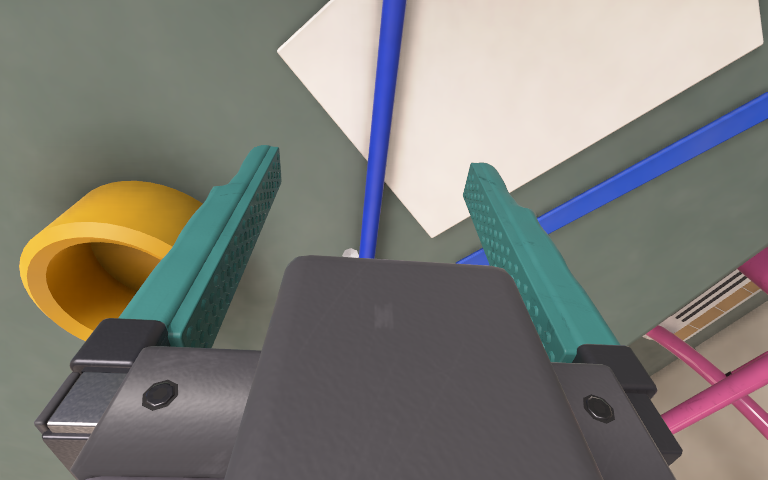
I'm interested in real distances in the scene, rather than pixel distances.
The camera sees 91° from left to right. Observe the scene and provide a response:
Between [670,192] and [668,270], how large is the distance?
80 millimetres

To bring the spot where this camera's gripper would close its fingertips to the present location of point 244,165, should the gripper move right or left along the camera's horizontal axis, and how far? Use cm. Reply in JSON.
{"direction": "left", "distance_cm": 4.8}

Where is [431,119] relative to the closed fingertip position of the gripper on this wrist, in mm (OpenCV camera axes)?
(33, -44, 65)

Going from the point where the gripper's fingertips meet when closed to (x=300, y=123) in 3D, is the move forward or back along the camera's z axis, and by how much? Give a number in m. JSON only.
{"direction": "forward", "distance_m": 0.068}

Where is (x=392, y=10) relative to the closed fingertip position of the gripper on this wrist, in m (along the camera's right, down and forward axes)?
(0.008, -0.084, 0.021)

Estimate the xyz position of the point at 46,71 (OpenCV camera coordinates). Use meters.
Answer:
(-0.189, -0.094, 0.212)

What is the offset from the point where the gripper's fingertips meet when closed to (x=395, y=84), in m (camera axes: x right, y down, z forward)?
(0.010, -0.057, 0.045)

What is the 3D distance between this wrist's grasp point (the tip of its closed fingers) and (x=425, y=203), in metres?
0.105

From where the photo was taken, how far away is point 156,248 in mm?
221

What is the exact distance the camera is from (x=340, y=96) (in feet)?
0.728

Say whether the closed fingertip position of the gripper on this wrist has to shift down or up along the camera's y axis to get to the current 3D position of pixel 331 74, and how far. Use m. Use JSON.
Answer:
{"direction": "up", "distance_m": 0.064}

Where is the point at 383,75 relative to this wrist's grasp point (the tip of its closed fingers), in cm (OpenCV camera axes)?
(0.4, -5.9, 3.9)

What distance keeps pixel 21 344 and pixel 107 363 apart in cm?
40.2

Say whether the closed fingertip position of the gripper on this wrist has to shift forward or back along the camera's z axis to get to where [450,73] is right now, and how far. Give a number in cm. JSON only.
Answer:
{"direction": "forward", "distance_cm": 5.0}

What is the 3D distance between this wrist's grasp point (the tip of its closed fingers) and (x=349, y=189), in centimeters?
9.7

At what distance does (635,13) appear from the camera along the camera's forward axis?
201mm

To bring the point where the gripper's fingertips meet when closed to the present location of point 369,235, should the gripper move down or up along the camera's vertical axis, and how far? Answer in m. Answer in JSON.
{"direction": "down", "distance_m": 0.027}

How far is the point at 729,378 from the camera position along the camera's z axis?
51.9cm

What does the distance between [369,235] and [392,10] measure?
137mm

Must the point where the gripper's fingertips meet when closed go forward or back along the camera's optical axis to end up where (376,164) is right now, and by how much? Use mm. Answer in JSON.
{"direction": "forward", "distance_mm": 69}
